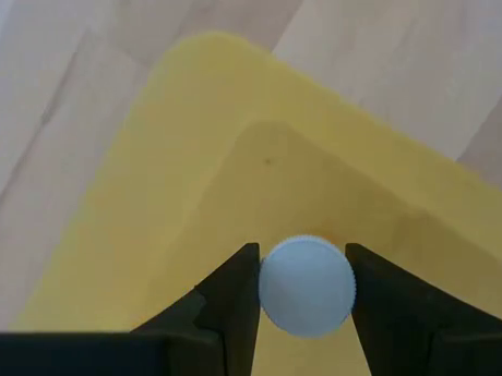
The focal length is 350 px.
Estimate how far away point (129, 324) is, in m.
0.175
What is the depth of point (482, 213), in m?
0.142
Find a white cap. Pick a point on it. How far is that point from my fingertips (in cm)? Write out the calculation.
Where the fingertips would meet: pixel (305, 261), depth ≈ 11.0 cm
White cap: pixel (307, 276), depth ≈ 9.0 cm
Forward = object depth − fingertip depth = 9.0 − 11.0 = -2.0 cm
Right of the fingertips ≈ -0.1 cm
Down from the fingertips ≈ 0.1 cm
Straight-line distance = √(forward² + right² + down²) = √((-2.0)² + (-0.1)² + 0.1²) = 2.0 cm
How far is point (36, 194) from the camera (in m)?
0.187
